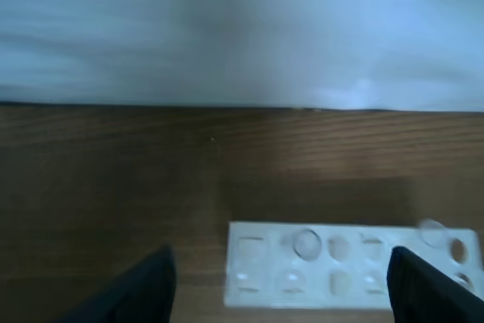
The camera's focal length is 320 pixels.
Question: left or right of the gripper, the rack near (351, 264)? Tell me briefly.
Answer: Right.

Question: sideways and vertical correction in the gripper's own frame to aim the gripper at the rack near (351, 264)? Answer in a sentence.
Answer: It's 42 millimetres right and 92 millimetres down in the gripper's frame.

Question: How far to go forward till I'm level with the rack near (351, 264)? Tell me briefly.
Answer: Looks like 90 millimetres.

